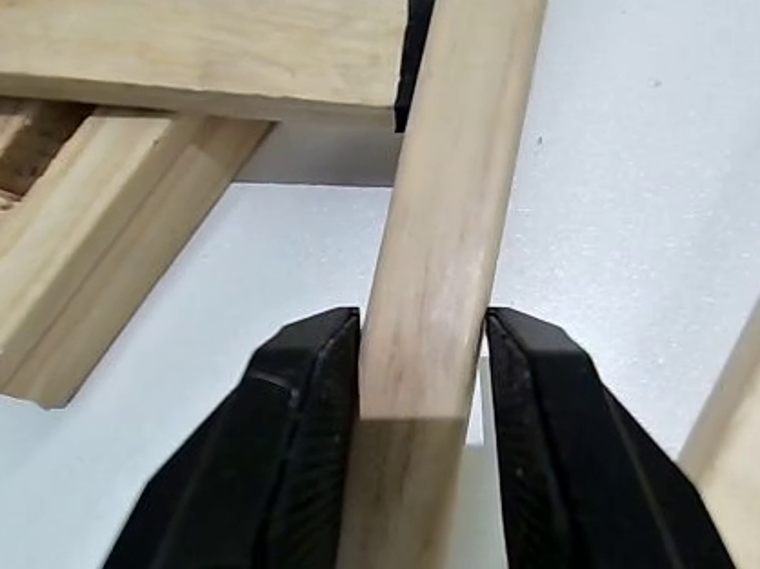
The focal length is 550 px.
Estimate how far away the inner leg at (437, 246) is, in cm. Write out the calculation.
Actual span ≈ 2.0 cm
Edge pixels: (382, 236), (497, 257)
Apparent span = √((497 - 382)² + (257 - 236)²) = 117 px
Depth = focal length × actual span / apparent span = 550 × 2.0 / 117 = 9.4 cm
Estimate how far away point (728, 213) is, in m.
0.12
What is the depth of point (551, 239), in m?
0.13
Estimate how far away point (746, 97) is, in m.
0.13
